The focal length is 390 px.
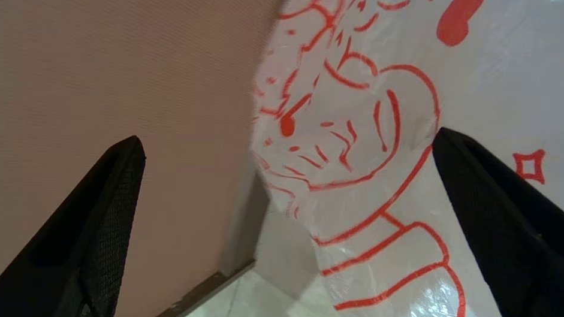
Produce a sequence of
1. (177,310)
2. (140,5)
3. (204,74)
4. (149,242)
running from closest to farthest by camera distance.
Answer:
(140,5) → (204,74) → (149,242) → (177,310)

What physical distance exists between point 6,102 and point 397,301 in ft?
1.04

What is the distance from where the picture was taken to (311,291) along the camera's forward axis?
41.6cm

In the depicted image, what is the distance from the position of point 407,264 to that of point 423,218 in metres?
0.05

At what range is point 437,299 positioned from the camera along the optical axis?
0.31m

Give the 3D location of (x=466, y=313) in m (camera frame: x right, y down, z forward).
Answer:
(0.135, 0.115, 0.299)

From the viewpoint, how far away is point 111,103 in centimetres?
19.6

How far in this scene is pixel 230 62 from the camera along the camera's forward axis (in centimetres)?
24.5

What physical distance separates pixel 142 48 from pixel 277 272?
0.32 m

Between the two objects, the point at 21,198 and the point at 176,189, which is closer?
the point at 21,198

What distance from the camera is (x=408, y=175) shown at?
28.7 centimetres

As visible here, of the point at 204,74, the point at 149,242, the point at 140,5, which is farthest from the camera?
the point at 149,242

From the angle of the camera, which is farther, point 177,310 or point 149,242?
point 177,310

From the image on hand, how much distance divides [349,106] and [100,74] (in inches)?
6.85

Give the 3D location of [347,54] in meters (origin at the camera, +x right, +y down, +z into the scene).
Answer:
(0.043, -0.071, 0.273)

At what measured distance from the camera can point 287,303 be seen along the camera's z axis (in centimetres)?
45.2

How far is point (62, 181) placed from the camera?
20.1 centimetres

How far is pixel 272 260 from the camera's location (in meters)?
0.44

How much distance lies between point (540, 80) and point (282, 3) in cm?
15.0

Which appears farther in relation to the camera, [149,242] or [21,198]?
[149,242]

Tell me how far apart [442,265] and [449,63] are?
14.9 cm

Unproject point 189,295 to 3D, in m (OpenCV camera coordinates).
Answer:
(-0.099, 0.144, 0.404)

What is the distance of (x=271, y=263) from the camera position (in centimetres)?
44.5
